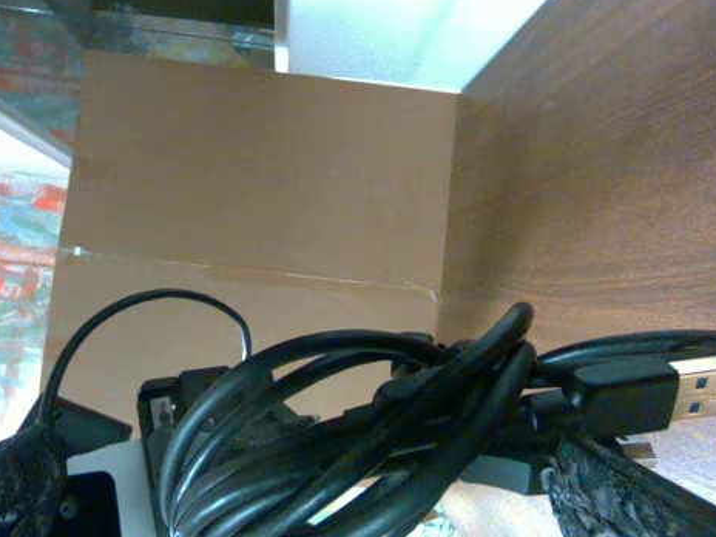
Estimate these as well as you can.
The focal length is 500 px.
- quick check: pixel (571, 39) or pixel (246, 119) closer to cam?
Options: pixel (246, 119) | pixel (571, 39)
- pixel (571, 39)
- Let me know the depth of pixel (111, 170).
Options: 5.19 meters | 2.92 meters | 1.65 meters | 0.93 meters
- 0.93 meters
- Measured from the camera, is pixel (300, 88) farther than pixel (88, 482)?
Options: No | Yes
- Yes
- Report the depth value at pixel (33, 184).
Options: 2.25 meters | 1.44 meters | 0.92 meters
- 2.25 meters
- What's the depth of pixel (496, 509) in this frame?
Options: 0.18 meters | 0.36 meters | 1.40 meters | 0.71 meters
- 0.71 meters
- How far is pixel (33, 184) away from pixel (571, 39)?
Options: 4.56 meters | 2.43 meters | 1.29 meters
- 2.43 meters
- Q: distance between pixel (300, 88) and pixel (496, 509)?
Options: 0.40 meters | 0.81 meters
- 0.81 meters
